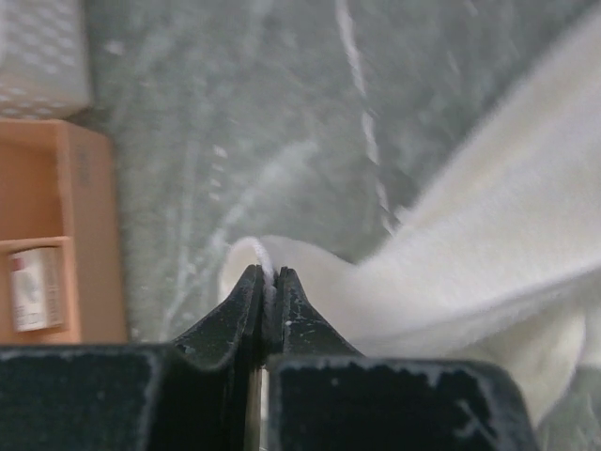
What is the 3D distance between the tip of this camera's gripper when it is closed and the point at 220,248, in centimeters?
12.9

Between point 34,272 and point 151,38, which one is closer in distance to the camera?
point 34,272

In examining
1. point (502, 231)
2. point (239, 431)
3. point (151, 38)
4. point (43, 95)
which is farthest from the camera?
point (151, 38)

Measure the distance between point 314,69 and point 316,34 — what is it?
2.3cm

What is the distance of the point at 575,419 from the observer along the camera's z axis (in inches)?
7.73

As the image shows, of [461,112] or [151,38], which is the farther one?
[151,38]

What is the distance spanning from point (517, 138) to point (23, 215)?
0.33 meters

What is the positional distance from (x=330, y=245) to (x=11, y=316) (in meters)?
0.23

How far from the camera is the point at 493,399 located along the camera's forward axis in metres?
0.03

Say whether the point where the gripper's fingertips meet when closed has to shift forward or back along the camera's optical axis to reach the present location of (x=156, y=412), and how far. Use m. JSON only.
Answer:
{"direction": "back", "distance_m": 0.117}

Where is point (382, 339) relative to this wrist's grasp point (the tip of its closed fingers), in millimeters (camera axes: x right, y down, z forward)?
(52, 40, 60)

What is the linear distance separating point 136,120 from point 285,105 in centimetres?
12.1

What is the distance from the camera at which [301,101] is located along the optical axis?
0.26 metres

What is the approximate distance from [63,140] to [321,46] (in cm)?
18.5

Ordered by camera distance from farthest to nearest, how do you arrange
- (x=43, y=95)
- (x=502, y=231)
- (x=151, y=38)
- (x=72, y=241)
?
(x=151, y=38), (x=43, y=95), (x=72, y=241), (x=502, y=231)

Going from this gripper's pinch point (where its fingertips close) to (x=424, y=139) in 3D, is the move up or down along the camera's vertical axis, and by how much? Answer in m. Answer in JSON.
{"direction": "up", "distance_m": 0.067}

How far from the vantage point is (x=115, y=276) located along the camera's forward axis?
29.3 centimetres

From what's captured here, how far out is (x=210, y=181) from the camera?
277mm

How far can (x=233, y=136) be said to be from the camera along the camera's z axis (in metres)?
0.27

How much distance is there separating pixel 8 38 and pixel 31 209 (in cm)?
12.0

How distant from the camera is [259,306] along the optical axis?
104mm

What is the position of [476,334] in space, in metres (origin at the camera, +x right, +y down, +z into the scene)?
(0.089, 0.056, 0.206)

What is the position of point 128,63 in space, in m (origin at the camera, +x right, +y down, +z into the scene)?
(-0.134, -0.126, 0.311)

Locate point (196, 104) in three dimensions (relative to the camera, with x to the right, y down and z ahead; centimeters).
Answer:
(-7.4, -8.6, 28.6)

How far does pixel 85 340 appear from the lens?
0.26 meters

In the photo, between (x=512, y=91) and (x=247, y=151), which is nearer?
(x=512, y=91)

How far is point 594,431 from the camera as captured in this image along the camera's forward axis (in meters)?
0.19
